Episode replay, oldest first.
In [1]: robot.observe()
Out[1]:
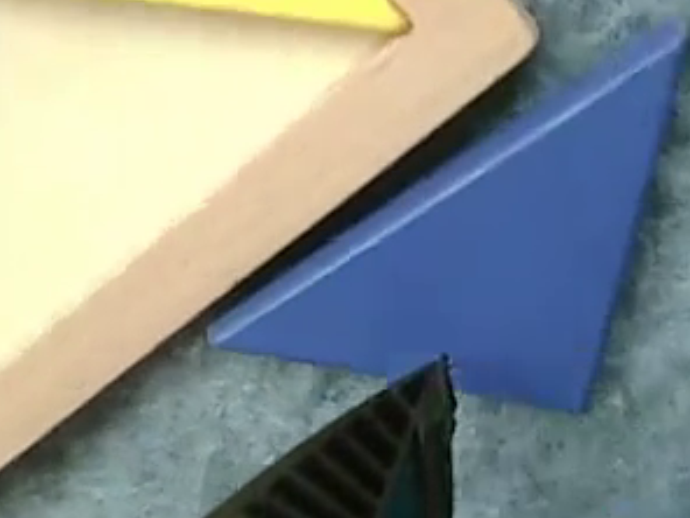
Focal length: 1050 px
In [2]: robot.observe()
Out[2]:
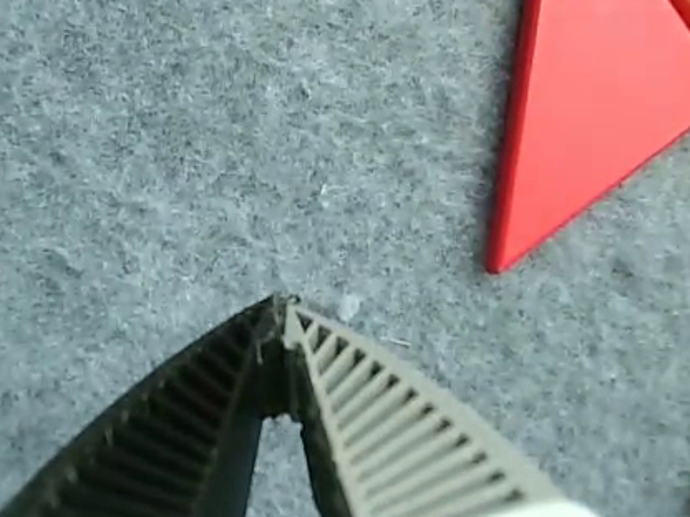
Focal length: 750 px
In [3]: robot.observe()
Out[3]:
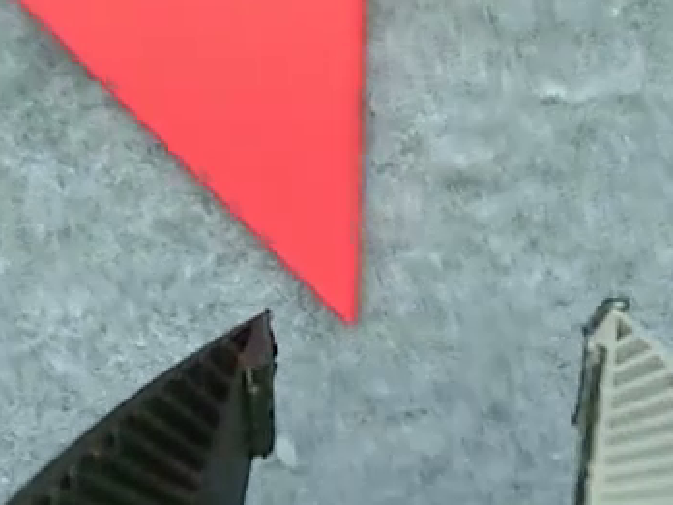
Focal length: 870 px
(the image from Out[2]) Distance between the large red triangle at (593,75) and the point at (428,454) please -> around 103 millimetres
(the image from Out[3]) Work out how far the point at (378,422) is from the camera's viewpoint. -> around 180 millimetres
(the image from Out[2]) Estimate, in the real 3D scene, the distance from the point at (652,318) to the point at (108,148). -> around 127 millimetres
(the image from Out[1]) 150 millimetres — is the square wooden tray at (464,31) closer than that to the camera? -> yes
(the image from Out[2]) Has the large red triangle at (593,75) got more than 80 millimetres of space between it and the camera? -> yes
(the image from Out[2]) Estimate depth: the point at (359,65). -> around 165 millimetres
